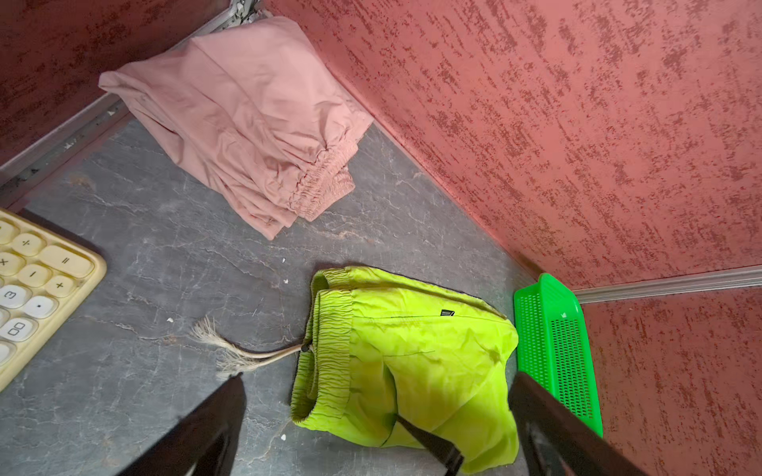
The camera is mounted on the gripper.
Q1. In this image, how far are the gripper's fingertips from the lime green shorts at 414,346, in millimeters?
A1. 407

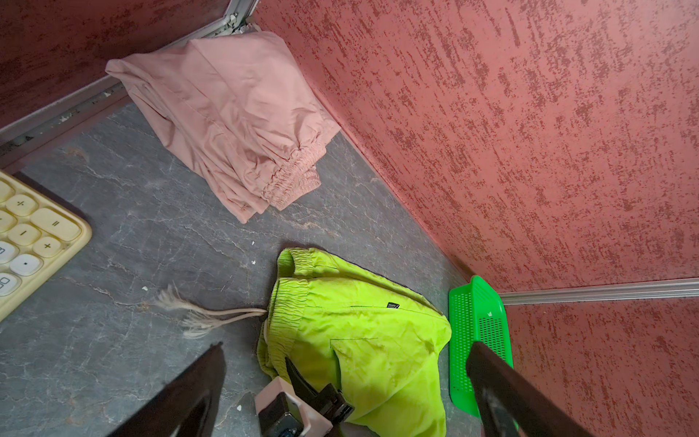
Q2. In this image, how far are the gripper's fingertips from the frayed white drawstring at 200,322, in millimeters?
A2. 310

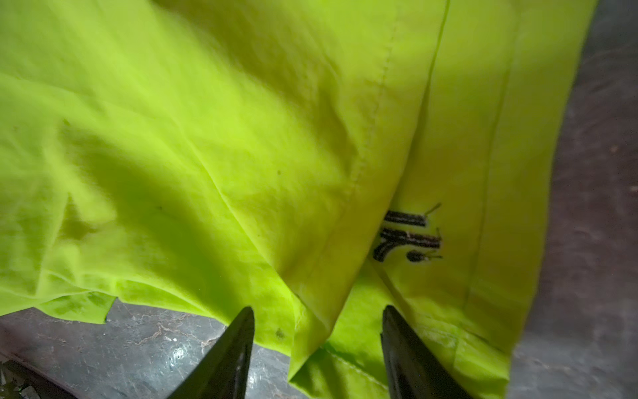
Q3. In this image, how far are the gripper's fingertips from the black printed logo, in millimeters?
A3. 50

